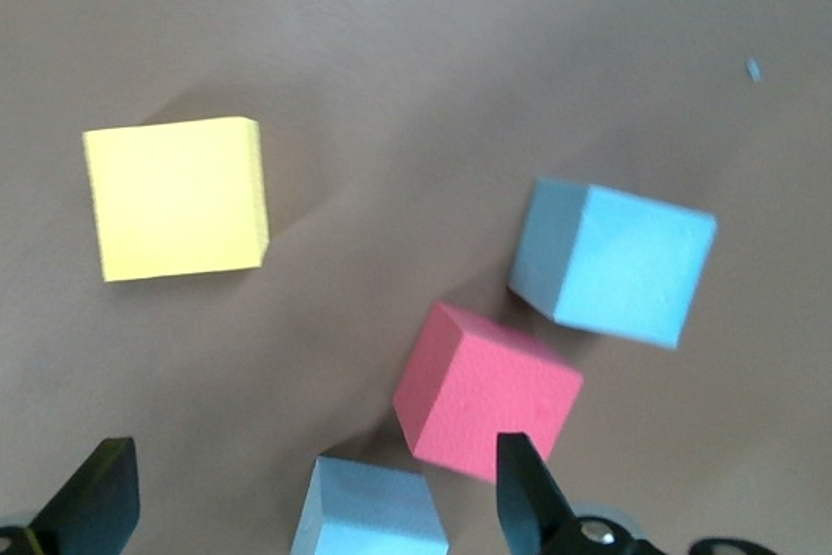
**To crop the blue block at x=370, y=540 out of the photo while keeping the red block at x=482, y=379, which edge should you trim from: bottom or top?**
bottom

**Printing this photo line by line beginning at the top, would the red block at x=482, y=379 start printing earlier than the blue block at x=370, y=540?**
yes

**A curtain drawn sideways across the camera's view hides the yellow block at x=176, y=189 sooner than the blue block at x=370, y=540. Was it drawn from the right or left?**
left

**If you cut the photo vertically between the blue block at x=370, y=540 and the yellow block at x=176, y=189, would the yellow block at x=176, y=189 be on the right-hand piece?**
no

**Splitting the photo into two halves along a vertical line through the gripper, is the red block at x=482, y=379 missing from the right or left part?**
left

